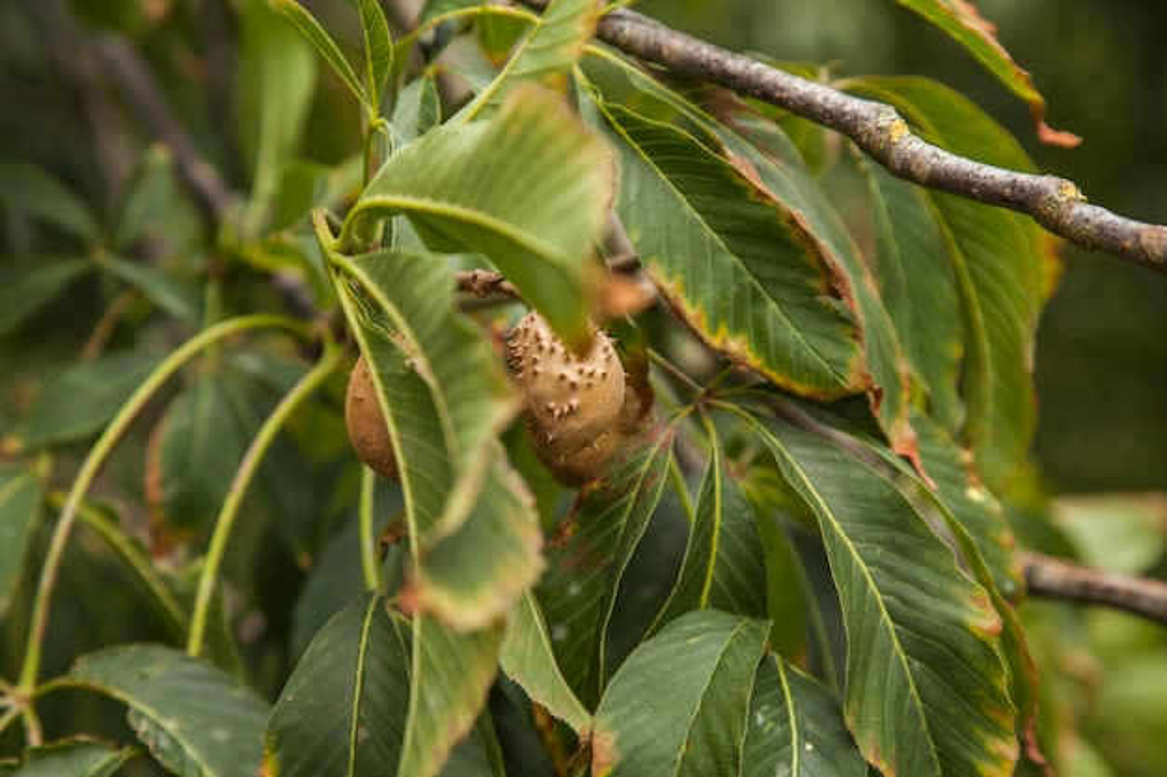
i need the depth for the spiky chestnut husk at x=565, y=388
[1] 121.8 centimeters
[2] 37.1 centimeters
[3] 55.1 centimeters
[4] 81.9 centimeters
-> 3
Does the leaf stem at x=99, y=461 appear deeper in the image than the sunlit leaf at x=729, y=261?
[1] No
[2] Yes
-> 2
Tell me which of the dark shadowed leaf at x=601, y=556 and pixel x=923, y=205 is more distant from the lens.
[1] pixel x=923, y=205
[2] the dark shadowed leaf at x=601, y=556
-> 1
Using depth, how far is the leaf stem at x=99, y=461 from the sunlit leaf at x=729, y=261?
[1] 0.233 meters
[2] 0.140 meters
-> 1
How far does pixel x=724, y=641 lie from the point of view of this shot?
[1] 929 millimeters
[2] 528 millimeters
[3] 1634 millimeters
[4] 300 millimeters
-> 2
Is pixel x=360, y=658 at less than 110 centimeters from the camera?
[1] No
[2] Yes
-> 2
